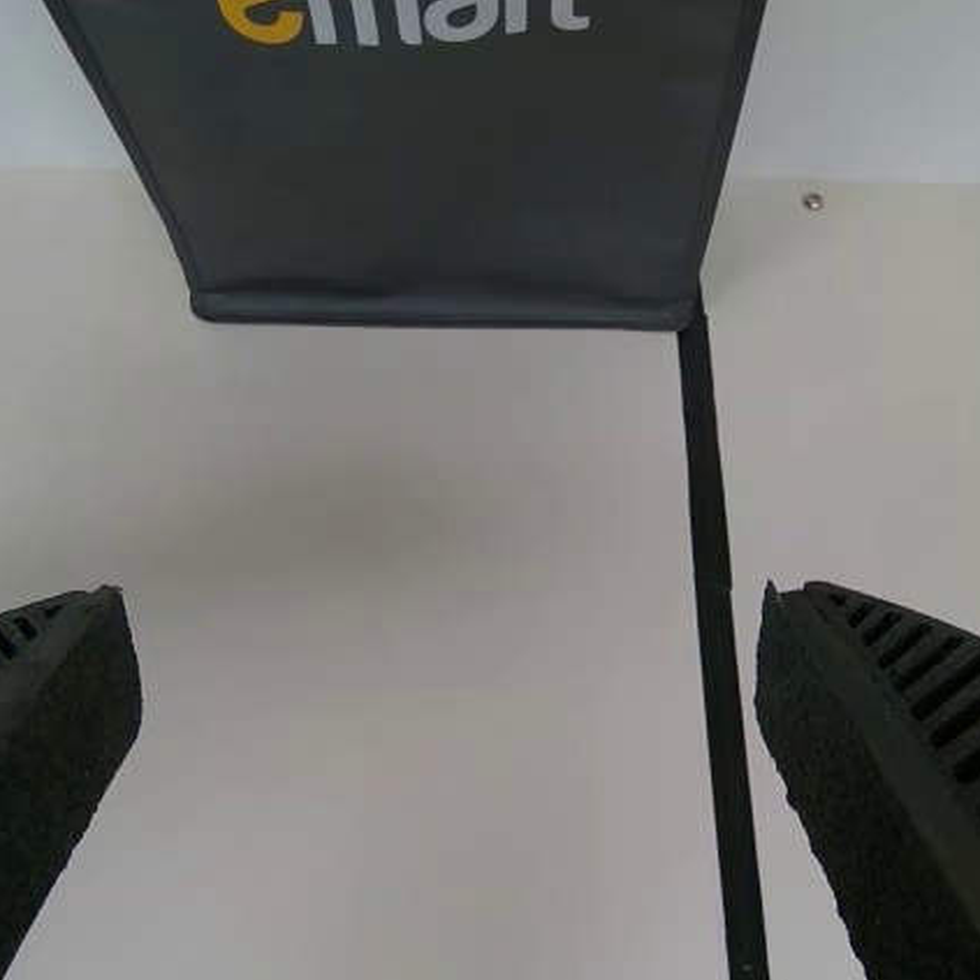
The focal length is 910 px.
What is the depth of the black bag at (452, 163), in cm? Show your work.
Physical size ≈ 28.6 cm
Opposite edges: (135, 163), (723, 163)
Size in the image = 723 - 135 = 588 px
Distance from the camera = focal length × physical size / size in the image = 910 × 28.6 / 588 = 44.3 cm
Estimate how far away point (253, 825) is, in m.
0.416
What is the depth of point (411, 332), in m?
0.535
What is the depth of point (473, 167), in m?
0.438
